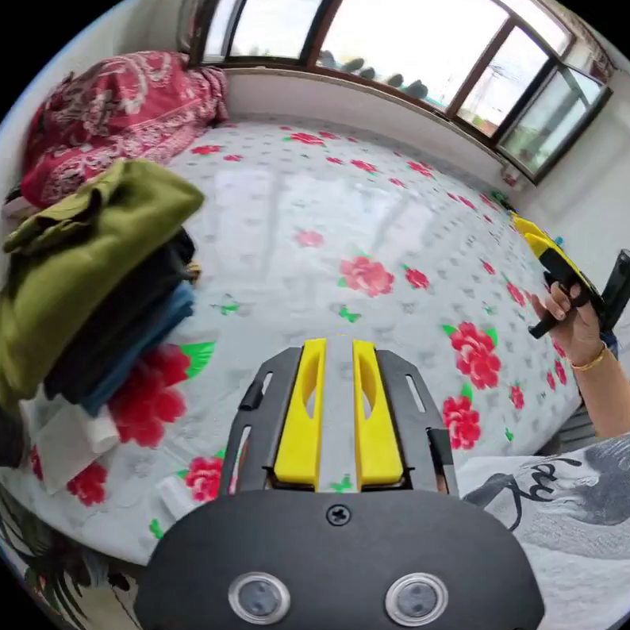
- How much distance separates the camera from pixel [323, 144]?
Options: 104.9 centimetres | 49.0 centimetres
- 104.9 centimetres
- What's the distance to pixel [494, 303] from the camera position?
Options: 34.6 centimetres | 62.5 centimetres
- 62.5 centimetres
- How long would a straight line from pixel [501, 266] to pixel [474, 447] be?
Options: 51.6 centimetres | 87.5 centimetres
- 87.5 centimetres
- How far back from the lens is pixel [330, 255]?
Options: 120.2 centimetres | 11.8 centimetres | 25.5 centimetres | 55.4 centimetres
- 55.4 centimetres
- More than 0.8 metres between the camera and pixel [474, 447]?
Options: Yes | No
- No
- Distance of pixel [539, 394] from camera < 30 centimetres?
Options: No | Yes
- No
